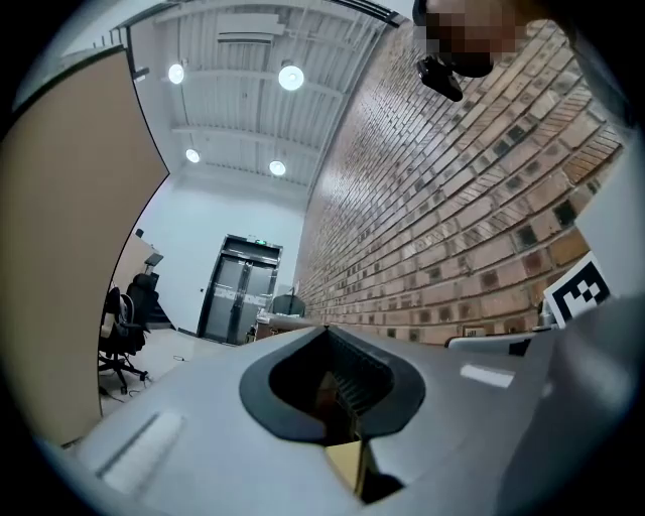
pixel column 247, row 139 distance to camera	3.67 m.
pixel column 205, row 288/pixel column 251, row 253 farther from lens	Pixel column 251, row 253.
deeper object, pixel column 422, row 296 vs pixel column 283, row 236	Pixel column 283, row 236.
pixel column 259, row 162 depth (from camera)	4.72 m.
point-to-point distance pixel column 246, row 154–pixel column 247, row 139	0.78 m.
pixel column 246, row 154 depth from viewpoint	4.36 m.
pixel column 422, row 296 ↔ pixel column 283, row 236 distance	4.73 m.
